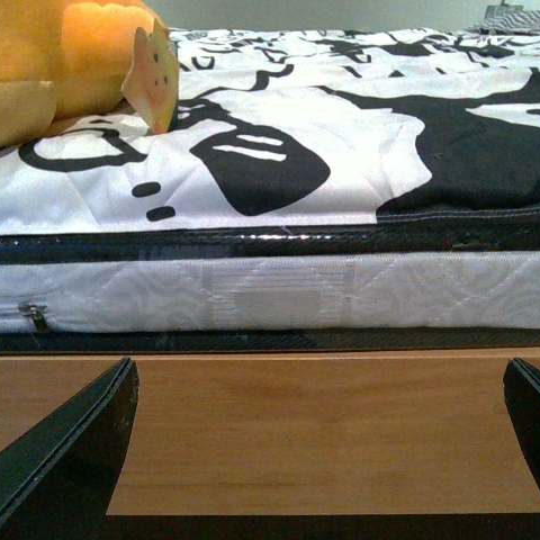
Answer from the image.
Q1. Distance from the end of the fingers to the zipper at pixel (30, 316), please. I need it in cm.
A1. 22

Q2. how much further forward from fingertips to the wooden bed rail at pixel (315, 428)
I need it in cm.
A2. 11

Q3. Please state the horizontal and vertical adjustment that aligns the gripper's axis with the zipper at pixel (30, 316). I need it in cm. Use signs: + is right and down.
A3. [-15, 8]

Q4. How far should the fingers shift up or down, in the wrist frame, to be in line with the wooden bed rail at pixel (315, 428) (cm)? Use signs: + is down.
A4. 14

